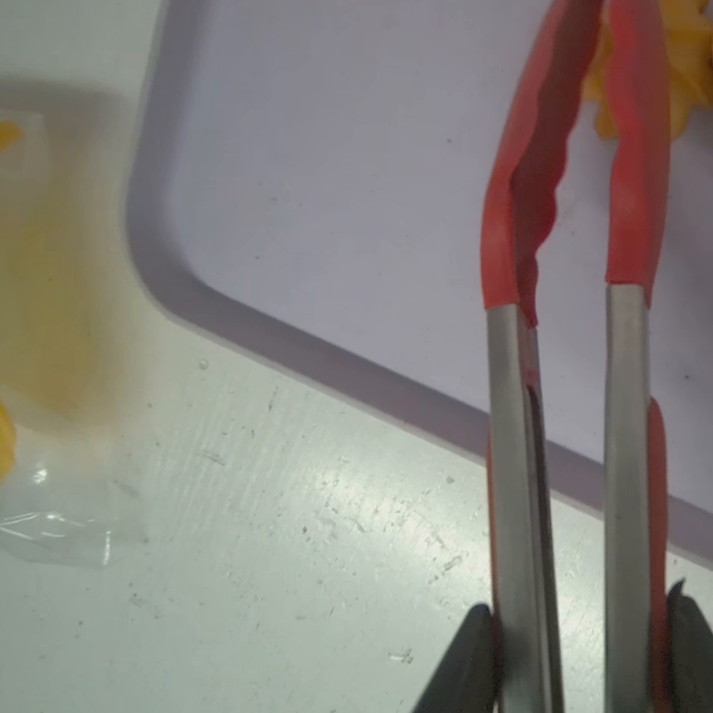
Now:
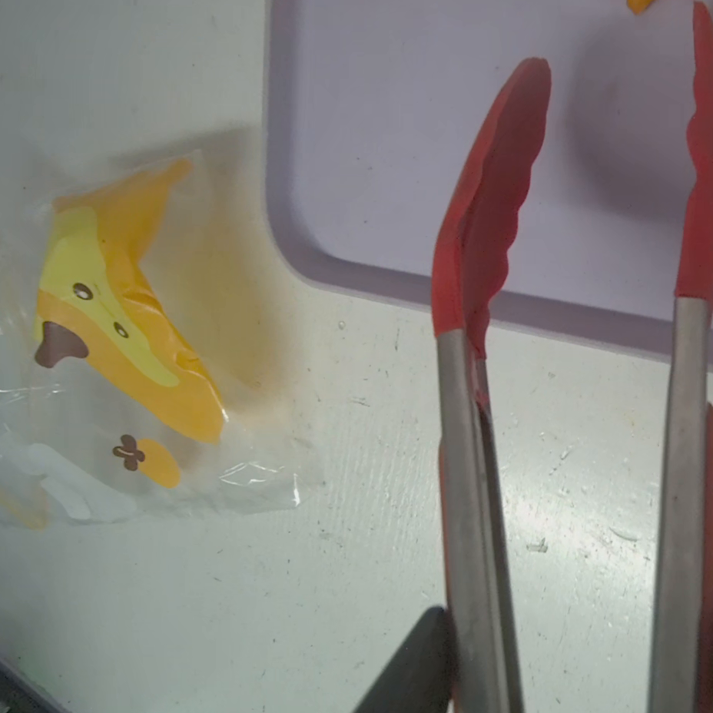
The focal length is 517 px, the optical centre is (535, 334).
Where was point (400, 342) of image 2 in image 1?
[277, 402]
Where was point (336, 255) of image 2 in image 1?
[208, 283]
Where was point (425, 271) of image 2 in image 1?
[319, 333]
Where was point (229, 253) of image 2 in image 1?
[62, 240]
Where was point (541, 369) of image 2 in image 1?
[439, 471]
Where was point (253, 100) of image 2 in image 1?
[131, 67]
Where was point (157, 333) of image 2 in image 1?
out of view
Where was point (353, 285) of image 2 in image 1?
[226, 327]
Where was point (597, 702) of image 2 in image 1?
out of view
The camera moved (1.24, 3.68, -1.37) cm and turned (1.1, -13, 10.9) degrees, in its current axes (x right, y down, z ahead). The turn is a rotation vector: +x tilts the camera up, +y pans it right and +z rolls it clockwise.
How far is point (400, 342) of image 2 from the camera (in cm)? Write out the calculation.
Match in image 1: (277, 402)
Lens distortion: small
Corrected for the turn = (277, 402) rotated by (-1.1, 13, -10.9) degrees = (426, 440)
Disparity in y = 440 − 342 = 98 px
Pixels from centre = 440 − 334 = 106 px
Depth = (focal length × move down − pixels from centre × move ahead) / disparity = (517 × 3.68 − 106 × (-1.37)) / 98 = (1902.56 − (-145.22)) / 98 = 2047.78 / 98 = 20.9 cm
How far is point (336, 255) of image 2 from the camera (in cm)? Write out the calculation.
Match in image 1: (208, 283)
Lens distortion: small
Corrected for the turn = (208, 283) rotated by (-1.1, 13, -10.9) degrees = (351, 344)
Disparity in y = 344 − 255 = 89 px
Pixels from centre = 344 − 334 = 10 px
Depth = (focal length × move down − pixels from centre × move ahead) / disparity = (517 × 3.68 − 10 × (-1.37)) / 89 = (1902.56 − (-13.7)) / 89 = 1916.26 / 89 = 21.5 cm
